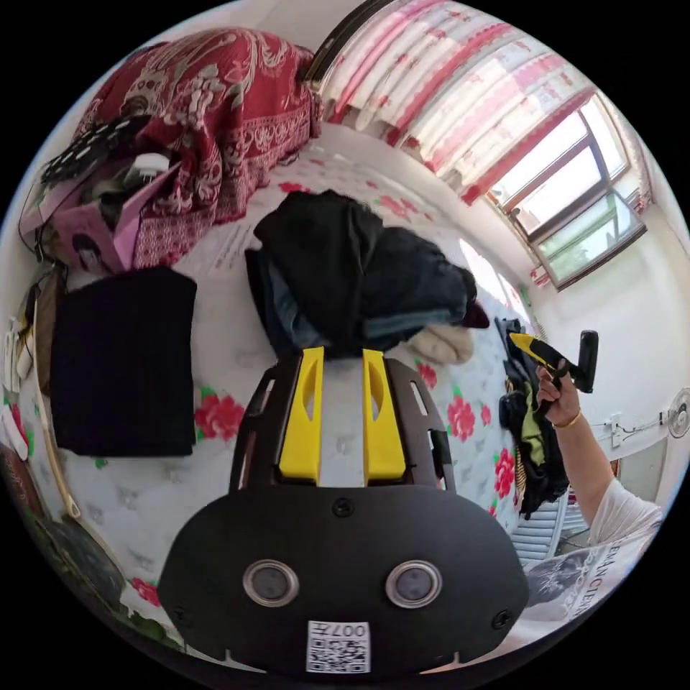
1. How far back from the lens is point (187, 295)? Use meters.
Approximately 0.236 meters.
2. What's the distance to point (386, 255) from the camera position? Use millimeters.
Approximately 254 millimeters.
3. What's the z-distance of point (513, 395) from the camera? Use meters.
Approximately 0.608 meters.
